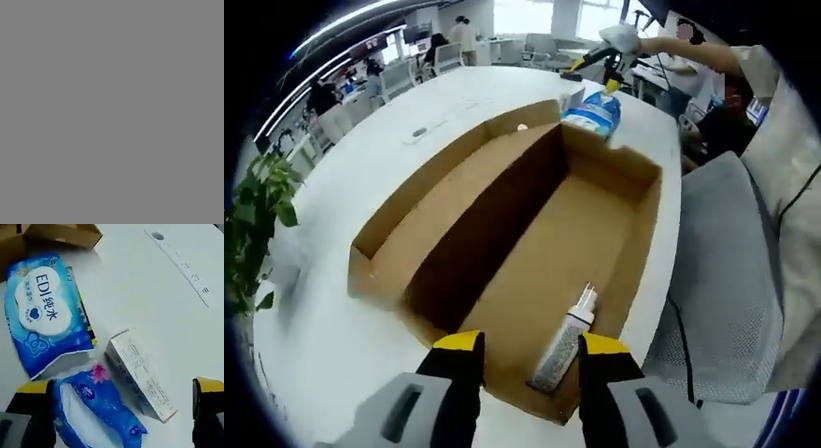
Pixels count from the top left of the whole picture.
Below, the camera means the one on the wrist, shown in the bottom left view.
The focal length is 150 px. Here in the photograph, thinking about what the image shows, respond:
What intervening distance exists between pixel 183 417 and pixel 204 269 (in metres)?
0.388

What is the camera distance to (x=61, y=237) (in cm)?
21.9

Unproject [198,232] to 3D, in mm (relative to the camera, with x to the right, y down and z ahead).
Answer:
(361, -422, 450)

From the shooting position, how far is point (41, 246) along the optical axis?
28.1 cm

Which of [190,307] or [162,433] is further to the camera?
[190,307]

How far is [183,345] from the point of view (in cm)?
25.6

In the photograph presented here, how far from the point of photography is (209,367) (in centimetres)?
24.9

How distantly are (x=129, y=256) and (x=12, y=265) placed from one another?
246 millimetres

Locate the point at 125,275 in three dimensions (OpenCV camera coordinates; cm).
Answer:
(2.5, -12.0, 28.7)

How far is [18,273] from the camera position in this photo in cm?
19.7

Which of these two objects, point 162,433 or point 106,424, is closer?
point 106,424

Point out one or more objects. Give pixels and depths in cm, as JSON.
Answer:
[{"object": "soft blue tissue pack", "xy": [97, 417], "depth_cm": 14.3}, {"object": "larger blue wipes pack", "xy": [43, 313], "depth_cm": 19.2}, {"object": "white carton", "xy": [140, 373], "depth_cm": 16.4}]

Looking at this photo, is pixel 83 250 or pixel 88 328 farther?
pixel 83 250

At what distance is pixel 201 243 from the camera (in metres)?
0.414

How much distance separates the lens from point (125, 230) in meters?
0.348

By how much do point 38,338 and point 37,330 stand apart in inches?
0.43

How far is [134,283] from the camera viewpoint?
284 mm

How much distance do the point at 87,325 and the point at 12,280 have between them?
142mm
